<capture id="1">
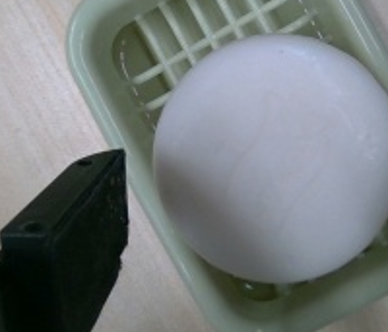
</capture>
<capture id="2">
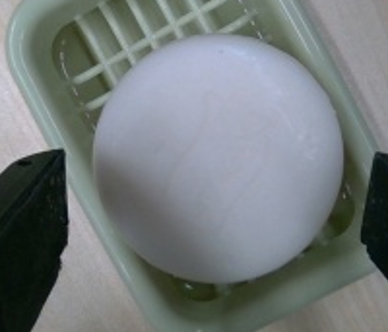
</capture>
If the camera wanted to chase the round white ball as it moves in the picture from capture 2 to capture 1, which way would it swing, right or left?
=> right
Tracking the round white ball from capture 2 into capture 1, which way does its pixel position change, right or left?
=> right
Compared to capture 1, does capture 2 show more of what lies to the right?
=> yes
